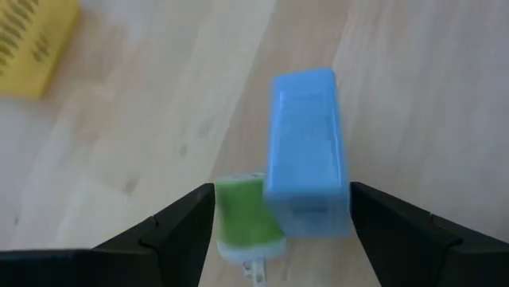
wrist frame vert delta from the gripper axis to the blue block near (306, 144): Up: 1.1 inches.
